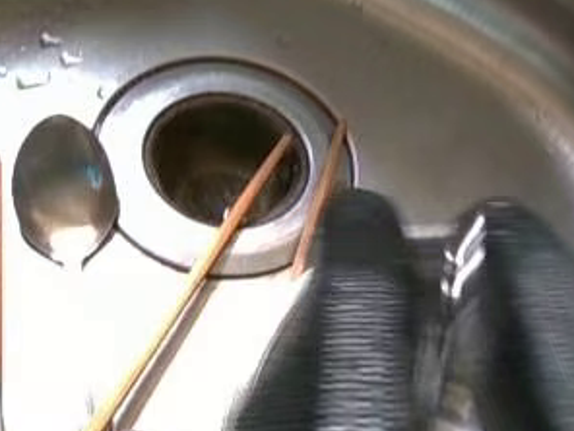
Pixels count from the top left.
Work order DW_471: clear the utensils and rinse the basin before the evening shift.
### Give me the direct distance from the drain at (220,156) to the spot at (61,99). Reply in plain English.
Roughly 6.7 cm in a straight line.

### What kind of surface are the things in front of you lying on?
They are lying in a shiny metal sink.

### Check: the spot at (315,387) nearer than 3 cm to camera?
no

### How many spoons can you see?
One spoon

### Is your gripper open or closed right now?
Partly open

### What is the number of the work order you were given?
The work order number is DW_471.

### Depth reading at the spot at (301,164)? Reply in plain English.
33.4 cm.

